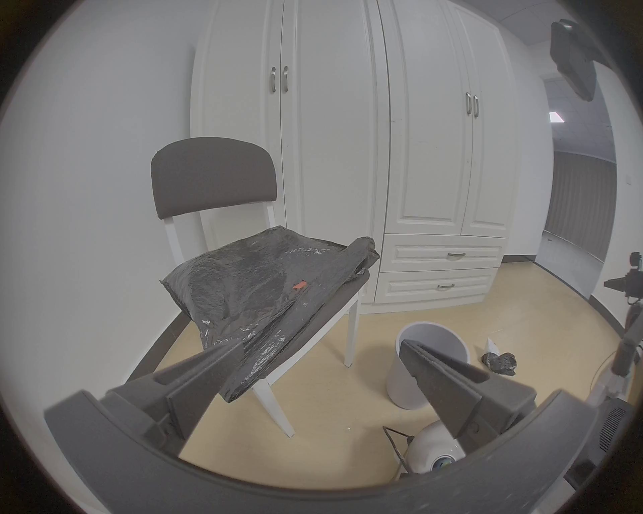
what is distance of the spot at pixel (x=431, y=179) to the camera
Use cm. Format: JSON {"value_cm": 59.0}
How far away from the viewer does the spot at pixel (x=206, y=282) sit? Use cm. Format: JSON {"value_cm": 28.8}
How much distance separates the camera from the spot at pixel (x=326, y=351)? Use cm. Format: JSON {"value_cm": 68.7}
Estimate the distance from the camera to the spot at pixel (x=453, y=257). Use cm. Format: JSON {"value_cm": 72.8}
Quick one: depth of the spot at pixel (x=341, y=370)? Use cm. Format: JSON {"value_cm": 60.0}
What is the depth value of the spot at pixel (x=275, y=101)? Use cm. Format: JSON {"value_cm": 48.3}
In this photo, does the spot at pixel (x=394, y=309) lie less than 40 centimetres from the point the shot was taken from? Format: JSON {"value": false}
Give an estimate of the distance between the spot at pixel (x=431, y=179) and the spot at pixel (x=394, y=309). Use cm. Format: JSON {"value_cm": 66.2}
